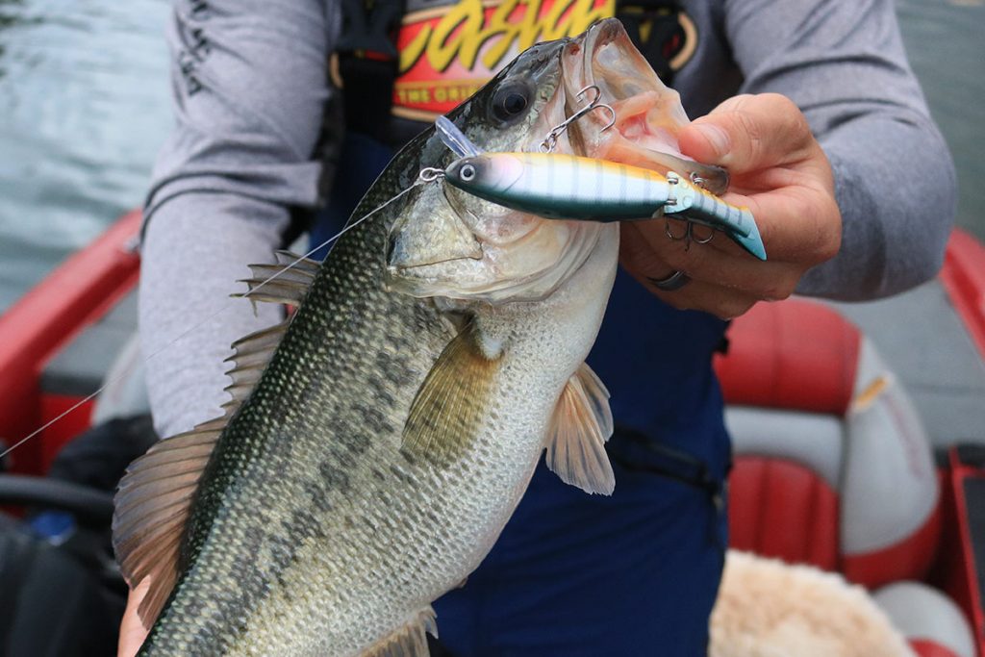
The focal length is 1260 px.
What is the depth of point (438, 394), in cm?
62.6
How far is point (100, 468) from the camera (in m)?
1.264
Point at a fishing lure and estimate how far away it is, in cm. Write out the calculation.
Position in the image: (597, 192)
Opposite edges: (446, 168), (753, 218)
Size in the image = √((753 - 446)² + (218 - 168)²) = 311 px
Actual size ≈ 13.7 cm
Distance = focal length × actual size / size in the image = 1260 × 13.7 / 311 = 55.5 cm
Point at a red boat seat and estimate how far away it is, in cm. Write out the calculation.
Position in the image: (824, 447)
Opposite edges: (760, 305), (886, 581)
Size in the image = √((886 - 760)² + (581 - 305)²) = 303 px
Actual size ≈ 35.1 cm
Distance = focal length × actual size / size in the image = 1260 × 35.1 / 303 = 146.0 cm
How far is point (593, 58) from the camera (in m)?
0.600
